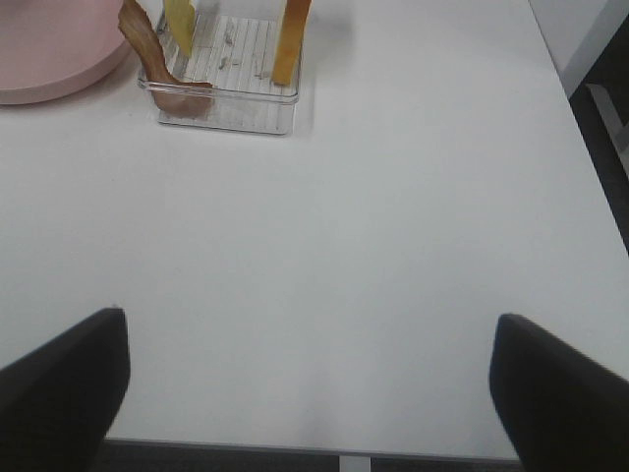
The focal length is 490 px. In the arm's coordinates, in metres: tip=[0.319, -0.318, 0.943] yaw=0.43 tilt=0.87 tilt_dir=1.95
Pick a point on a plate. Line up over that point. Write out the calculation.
Plate: at (60, 44)
Going straight down, the gripper lands at: (289, 434)
Error right in the image ≈ -0.211 m
Error up in the image ≈ 0.325 m
Image right, in the arm's axes = (cos(yaw), sin(yaw)) = (cos(0.43), sin(0.43)) = (0.909, 0.417)
Image up, in the arm's axes = (-sin(yaw), cos(yaw)) = (-0.417, 0.909)
Move = error right × image right + error up × image up = -0.211 × (0.909, 0.417) + 0.325 × (-0.417, 0.909) = (-0.327, 0.207) m
Goal = tip + move = (0.319, -0.318) + (-0.327, 0.207) = (-0.008, -0.111) m
Distance to move = √((-0.327)² + 0.207²) = 0.387 m
Lined up before the move (within 0.02 m)? 0.387 ≥ 0.02, so no
